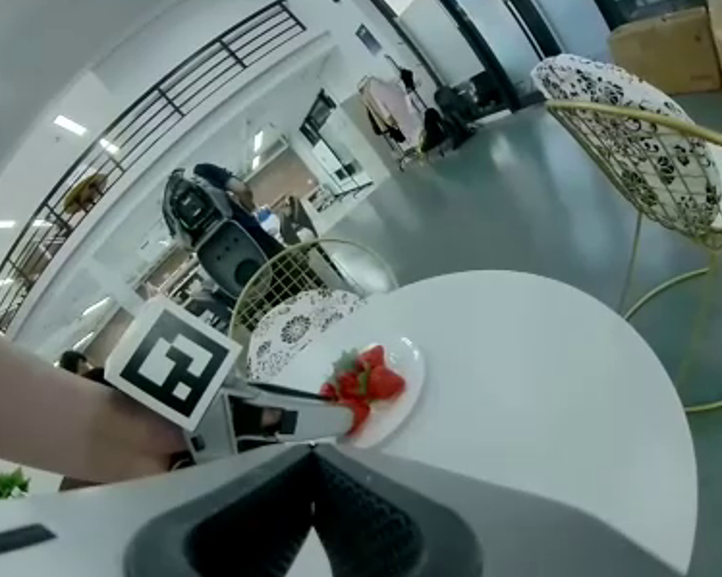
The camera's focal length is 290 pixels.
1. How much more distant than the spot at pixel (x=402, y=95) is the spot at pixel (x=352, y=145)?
About 4.7 ft.
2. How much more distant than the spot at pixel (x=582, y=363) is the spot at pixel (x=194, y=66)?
About 10.8 ft.
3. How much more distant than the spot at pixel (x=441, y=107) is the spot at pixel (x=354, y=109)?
About 3.2 ft.
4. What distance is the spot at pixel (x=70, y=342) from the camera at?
About 11.4 ft.
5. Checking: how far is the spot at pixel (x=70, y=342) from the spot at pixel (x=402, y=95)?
About 21.4 ft.
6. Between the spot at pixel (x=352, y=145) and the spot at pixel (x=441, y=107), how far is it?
About 6.3 ft.
